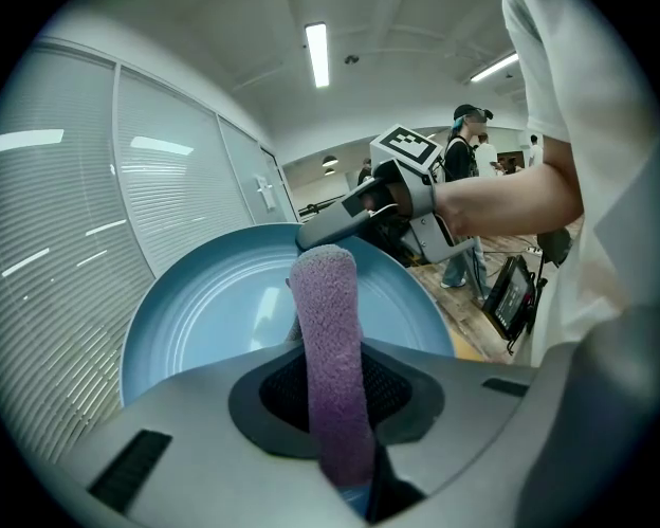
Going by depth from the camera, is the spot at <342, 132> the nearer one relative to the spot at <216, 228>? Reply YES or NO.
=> NO.
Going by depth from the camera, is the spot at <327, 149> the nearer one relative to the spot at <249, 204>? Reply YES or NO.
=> NO.
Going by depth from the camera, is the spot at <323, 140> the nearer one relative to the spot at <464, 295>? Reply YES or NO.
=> NO.
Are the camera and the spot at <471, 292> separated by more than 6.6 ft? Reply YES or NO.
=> NO.
